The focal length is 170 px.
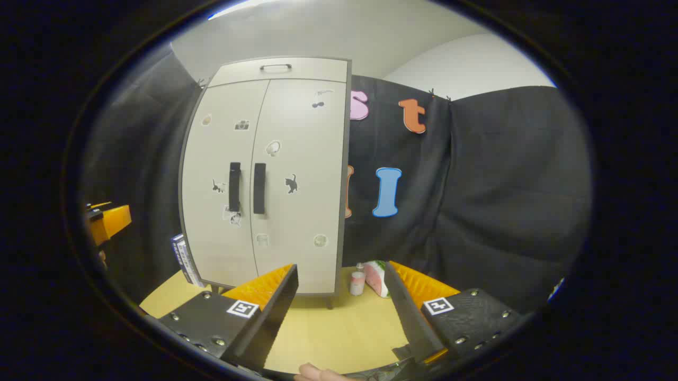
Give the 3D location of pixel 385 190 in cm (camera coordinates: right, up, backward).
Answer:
(24.8, 2.7, -90.4)

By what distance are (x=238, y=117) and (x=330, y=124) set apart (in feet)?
0.927

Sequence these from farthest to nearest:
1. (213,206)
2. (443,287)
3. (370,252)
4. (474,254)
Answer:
(370,252) > (474,254) > (213,206) > (443,287)

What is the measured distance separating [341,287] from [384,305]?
9.53 inches

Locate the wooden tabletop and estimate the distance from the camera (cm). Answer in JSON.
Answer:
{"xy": [339, 322], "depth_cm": 46.1}

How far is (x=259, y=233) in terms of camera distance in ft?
1.441

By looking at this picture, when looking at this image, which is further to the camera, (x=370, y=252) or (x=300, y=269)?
(x=370, y=252)

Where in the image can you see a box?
(185,259)

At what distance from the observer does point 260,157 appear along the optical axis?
41.5 cm

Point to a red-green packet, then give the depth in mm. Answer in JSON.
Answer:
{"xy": [378, 278], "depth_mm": 669}

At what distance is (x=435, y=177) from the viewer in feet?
2.914

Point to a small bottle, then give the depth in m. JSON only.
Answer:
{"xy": [357, 281], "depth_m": 0.674}

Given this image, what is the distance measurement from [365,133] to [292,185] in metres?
0.597

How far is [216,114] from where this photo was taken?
363 millimetres

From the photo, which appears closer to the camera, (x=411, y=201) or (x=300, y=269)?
(x=300, y=269)

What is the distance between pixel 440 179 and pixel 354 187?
54.3cm

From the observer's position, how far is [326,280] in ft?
1.640

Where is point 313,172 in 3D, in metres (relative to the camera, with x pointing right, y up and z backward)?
(-0.070, 0.066, -0.447)

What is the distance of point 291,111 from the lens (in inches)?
16.44

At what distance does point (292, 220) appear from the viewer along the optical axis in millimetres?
453

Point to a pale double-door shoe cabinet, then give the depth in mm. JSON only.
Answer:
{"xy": [270, 180], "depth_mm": 427}

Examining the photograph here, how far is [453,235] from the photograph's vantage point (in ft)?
2.679
